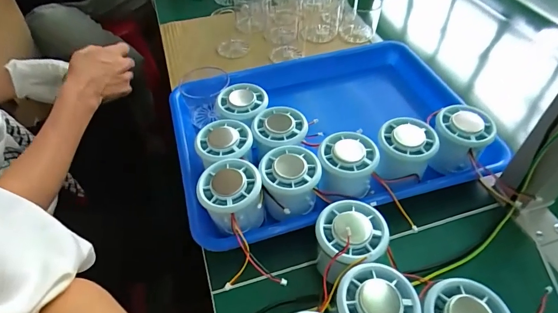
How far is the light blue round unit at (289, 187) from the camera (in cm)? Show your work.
Edge pixels: (288, 145), (288, 218)
True size ≈ 6.9 cm
Apparent size = 218 - 145 = 73 px
Focal length ≈ 370 px
Distance = focal length * true size / apparent size = 370 * 6.9 / 73 = 35.0 cm
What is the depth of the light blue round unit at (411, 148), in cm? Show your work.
Edge pixels: (378, 146), (439, 146)
True size ≈ 6.0 cm
Apparent size = 439 - 378 = 61 px
Distance = focal length * true size / apparent size = 370 * 6.0 / 61 = 36.4 cm
